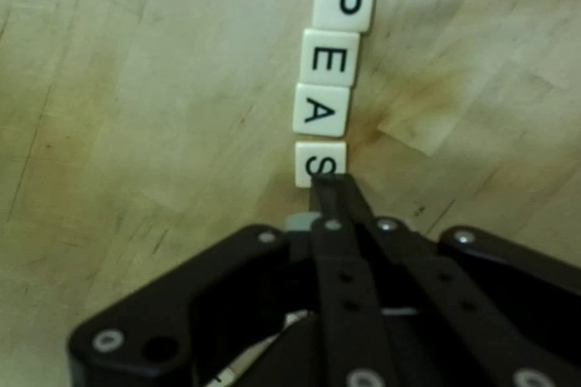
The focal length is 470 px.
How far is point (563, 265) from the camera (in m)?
0.109
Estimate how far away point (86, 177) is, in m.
0.200
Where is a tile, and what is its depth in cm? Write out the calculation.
Pixel: (328, 46)
Opposite edges: (301, 55), (356, 60)
Size in the image = sqrt((356 - 301)^2 + (60 - 55)^2) = 55 px
Physical size: about 1.9 cm
Distance = focal length * physical size / size in the image = 470 * 1.9 / 55 = 16.2 cm
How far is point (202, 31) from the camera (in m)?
0.166
